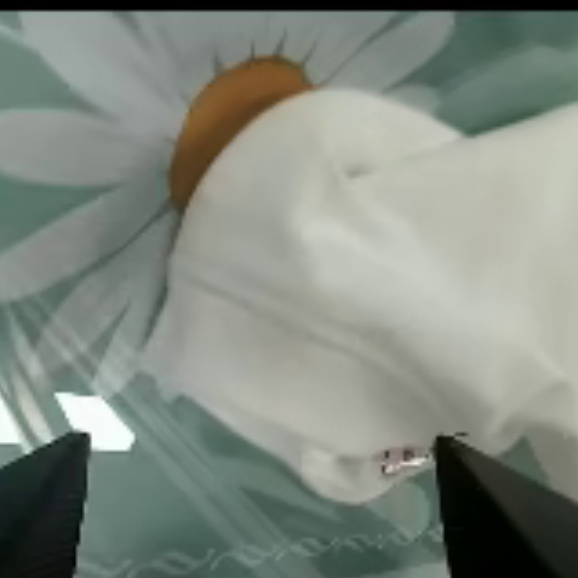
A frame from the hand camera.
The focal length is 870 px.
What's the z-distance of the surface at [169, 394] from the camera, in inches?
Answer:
8.5 inches, roughly.
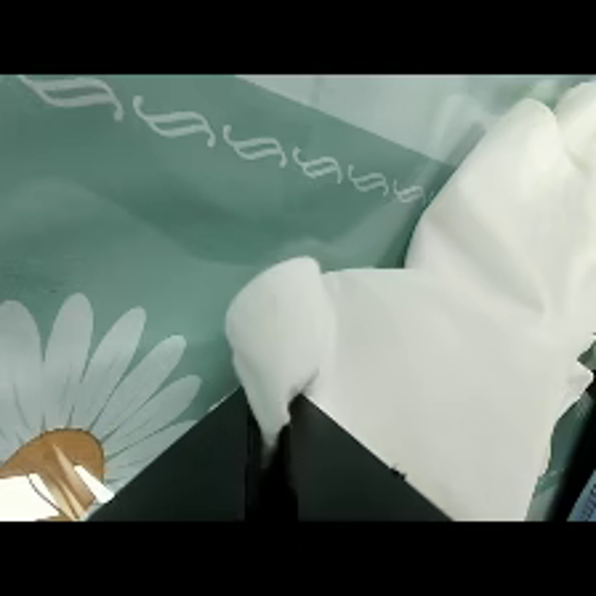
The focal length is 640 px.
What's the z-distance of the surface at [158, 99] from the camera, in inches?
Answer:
7.3 inches, roughly.
